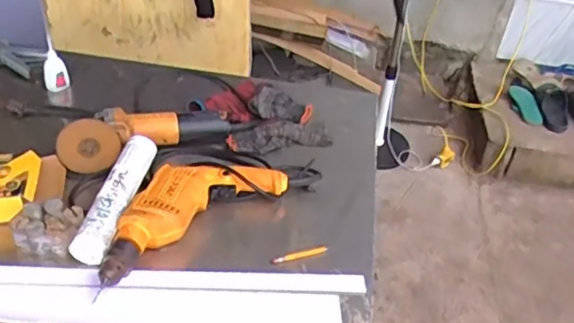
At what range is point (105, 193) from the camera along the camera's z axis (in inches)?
32.46

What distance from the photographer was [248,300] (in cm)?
75.1

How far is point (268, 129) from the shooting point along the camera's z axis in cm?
103.7

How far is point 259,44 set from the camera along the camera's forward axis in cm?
239.7

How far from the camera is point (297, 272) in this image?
2.641 feet

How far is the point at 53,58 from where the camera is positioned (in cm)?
107.6

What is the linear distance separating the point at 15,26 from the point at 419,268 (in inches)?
55.90

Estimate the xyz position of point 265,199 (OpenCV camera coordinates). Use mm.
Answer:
(-34, 60, 905)

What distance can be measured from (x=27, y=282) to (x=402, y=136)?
68.32 inches

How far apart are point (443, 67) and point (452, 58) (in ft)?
0.180

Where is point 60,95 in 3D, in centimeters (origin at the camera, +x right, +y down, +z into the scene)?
(-43.4, -12.7, 110.1)

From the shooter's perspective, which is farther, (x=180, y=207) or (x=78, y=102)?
(x=78, y=102)

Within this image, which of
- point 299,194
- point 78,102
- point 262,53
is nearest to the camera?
point 299,194

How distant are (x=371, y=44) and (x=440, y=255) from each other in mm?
914

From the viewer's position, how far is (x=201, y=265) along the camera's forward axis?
2.730 ft

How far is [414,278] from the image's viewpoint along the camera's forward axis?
186.8 cm

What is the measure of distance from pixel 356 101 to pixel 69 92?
1.843 ft

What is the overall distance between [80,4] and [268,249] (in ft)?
3.673

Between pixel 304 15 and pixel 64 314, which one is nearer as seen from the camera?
pixel 64 314

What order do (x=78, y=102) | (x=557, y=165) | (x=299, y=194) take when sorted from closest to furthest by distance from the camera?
1. (x=299, y=194)
2. (x=78, y=102)
3. (x=557, y=165)

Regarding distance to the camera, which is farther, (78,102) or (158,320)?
(78,102)

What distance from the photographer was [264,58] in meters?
2.480

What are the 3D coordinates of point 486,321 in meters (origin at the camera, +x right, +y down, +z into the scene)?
(0.595, 0.480, 1.717)
